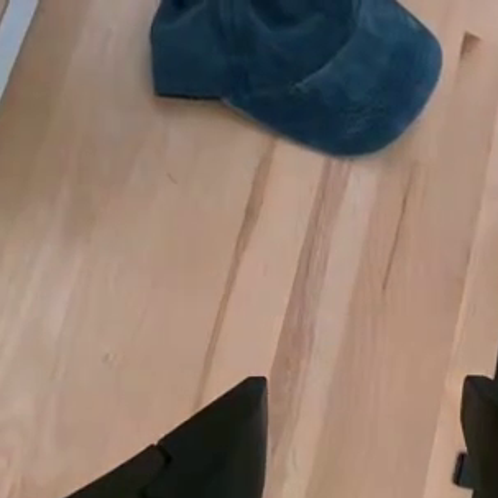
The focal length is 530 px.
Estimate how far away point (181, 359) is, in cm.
36.2
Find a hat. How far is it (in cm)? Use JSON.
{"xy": [318, 64], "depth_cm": 36.3}
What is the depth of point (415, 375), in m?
0.415
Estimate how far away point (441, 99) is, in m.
0.447
